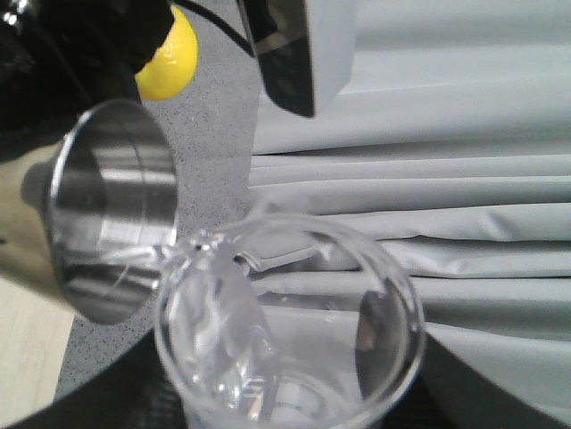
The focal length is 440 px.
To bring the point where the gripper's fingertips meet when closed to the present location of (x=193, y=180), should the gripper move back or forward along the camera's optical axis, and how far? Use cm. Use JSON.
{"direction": "forward", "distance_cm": 38.2}

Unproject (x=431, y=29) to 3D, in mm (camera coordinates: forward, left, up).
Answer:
(702, -228, 279)

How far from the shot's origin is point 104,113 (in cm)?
9.7

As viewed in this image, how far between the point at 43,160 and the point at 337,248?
0.261ft

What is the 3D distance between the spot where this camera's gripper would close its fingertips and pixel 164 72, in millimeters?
236

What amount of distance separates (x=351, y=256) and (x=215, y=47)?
0.484 metres

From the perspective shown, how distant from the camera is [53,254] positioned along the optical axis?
77 mm

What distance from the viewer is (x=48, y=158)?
0.260 ft

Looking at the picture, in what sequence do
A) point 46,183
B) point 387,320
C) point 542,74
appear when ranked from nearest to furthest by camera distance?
point 46,183
point 387,320
point 542,74

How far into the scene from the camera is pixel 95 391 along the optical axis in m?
0.071

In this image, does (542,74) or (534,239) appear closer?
(534,239)

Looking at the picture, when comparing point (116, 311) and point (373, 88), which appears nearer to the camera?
point (116, 311)

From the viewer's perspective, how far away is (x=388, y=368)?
93 mm

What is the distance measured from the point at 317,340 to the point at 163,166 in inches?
2.34

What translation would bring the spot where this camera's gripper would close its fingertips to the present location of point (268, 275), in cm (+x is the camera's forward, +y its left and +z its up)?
(0.6, 0.6, 1.2)

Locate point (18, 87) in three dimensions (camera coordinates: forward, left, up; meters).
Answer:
(0.102, 0.063, 0.027)

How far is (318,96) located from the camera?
0.131 meters

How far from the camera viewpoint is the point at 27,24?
0.098 meters

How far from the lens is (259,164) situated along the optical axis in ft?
2.253

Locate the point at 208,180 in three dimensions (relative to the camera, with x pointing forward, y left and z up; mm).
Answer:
(537, 99, 31)

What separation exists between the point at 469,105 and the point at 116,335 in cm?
53.5

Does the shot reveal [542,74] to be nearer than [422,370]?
No

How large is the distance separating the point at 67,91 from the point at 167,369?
0.252 ft

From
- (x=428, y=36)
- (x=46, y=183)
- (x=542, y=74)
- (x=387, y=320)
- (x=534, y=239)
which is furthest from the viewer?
(x=428, y=36)

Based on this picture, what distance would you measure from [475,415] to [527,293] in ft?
1.724

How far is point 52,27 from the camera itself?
4.05 inches

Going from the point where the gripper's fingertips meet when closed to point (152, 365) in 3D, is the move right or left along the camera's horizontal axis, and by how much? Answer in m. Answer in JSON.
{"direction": "left", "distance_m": 0.025}
